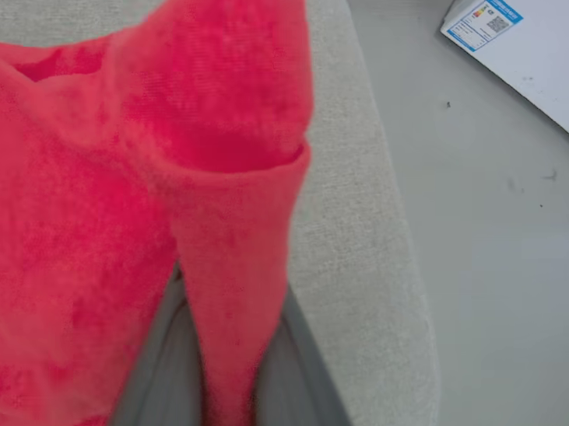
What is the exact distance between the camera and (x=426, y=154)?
0.729m

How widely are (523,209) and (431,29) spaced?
0.402 meters

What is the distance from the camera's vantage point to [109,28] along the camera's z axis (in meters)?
0.194

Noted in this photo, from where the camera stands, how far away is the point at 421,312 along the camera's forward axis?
25.1 cm

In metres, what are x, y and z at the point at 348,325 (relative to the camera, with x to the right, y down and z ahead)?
(0.036, 0.065, 0.232)

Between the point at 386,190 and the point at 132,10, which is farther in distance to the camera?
the point at 386,190

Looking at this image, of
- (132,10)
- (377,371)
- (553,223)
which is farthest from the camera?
(553,223)

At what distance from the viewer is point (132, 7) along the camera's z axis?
0.665 ft

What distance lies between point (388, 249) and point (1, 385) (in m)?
0.213

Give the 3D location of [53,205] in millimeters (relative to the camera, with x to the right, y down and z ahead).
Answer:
(-87, -3, 131)

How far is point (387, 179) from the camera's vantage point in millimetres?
259

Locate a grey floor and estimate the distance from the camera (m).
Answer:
(542, 326), 0.734 m

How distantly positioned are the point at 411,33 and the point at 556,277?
0.540m

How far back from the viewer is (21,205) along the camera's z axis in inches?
5.10

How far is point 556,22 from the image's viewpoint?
0.694m

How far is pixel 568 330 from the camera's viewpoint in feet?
2.471

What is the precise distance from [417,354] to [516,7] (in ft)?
2.330
